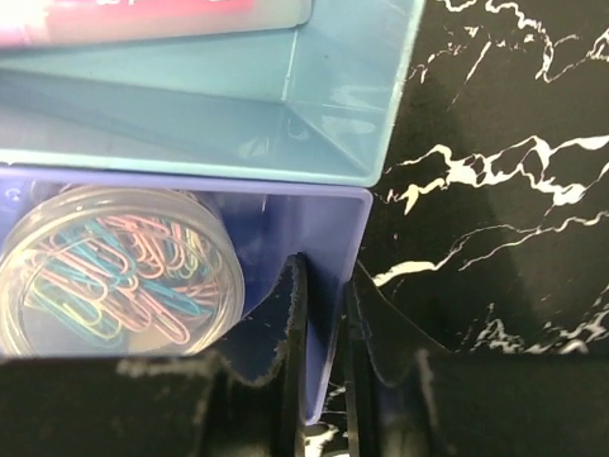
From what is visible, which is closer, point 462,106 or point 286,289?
point 286,289

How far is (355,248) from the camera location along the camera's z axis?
0.12 meters

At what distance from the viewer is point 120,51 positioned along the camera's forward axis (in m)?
0.15

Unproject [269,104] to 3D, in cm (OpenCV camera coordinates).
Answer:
(-1.2, -4.1, 16.3)

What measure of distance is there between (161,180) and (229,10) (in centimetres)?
6.2

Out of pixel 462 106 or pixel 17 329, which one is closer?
pixel 17 329

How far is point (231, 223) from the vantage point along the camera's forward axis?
0.18 metres

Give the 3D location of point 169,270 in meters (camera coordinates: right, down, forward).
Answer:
(-0.037, 0.011, 0.139)

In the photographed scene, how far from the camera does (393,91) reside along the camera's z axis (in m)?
0.11

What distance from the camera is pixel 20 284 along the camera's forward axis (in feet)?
0.43

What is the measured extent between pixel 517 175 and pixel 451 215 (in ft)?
0.12

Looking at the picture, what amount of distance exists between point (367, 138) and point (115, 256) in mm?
73

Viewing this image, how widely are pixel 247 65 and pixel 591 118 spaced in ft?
0.56

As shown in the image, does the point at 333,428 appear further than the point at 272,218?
Yes

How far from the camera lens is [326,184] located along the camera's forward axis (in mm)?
113

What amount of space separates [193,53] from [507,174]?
150 mm

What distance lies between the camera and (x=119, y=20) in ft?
0.42

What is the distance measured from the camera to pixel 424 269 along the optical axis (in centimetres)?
23.3

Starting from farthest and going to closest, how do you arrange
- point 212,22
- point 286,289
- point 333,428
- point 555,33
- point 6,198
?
1. point 333,428
2. point 555,33
3. point 6,198
4. point 212,22
5. point 286,289

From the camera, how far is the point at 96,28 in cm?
12.9

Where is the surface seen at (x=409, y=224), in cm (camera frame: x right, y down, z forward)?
(4.7, -0.2, 21.8)

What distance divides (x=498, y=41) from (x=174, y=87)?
12.9 centimetres

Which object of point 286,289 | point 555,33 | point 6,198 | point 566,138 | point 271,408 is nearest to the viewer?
point 271,408
